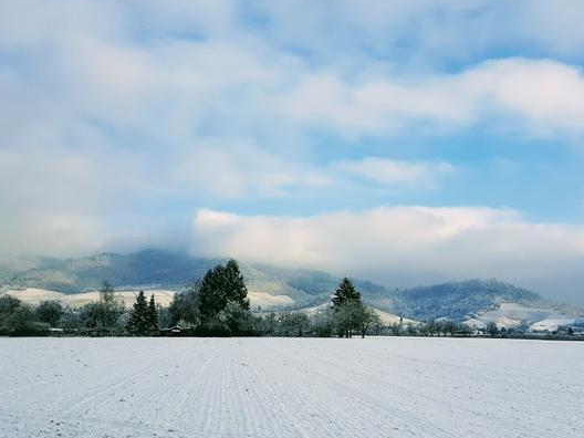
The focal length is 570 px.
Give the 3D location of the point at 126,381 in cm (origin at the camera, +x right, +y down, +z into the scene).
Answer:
(-839, 827, 2926)

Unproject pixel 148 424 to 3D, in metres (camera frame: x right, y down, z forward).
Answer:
(-4.16, 5.99, 16.73)

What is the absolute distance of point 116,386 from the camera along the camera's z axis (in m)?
26.6

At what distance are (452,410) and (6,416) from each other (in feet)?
48.1

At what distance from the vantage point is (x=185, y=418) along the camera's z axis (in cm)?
1771

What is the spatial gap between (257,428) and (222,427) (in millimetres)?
982

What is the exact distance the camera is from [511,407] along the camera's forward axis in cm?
2086

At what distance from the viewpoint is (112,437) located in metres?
14.7

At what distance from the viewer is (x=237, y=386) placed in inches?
1068

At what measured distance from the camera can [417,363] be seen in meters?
46.3

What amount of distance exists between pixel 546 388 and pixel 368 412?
1287 centimetres

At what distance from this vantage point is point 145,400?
71.5 feet

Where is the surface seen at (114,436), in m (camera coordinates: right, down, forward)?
(-4.57, 5.62, 14.87)

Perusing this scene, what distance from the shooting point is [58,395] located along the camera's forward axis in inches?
916

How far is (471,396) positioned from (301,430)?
11.3 metres

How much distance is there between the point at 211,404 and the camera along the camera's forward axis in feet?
68.6
